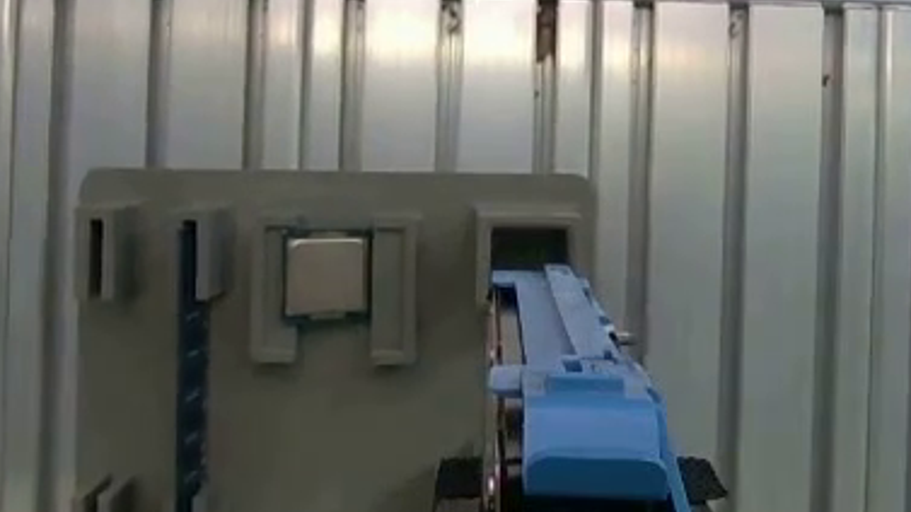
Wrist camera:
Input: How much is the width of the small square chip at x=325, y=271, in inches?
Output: I'd estimate 1.2 in.
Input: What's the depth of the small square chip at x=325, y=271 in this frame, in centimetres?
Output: The small square chip at x=325, y=271 sits about 37.6 cm away.
